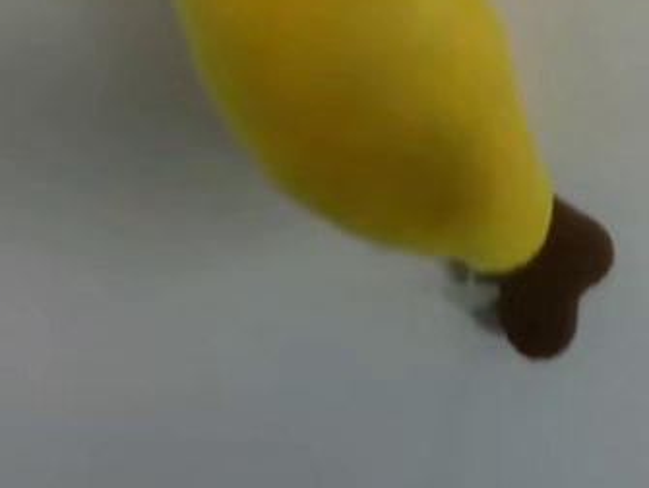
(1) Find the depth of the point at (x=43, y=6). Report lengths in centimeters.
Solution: Approximately 20.6 cm
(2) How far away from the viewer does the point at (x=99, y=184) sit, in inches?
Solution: Approximately 8.5 in
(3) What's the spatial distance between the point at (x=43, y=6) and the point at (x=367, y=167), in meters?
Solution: Approximately 0.075 m
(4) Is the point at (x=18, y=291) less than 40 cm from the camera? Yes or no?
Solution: Yes
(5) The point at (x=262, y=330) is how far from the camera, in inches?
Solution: Approximately 8.8 in
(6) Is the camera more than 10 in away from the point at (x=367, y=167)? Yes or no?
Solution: No
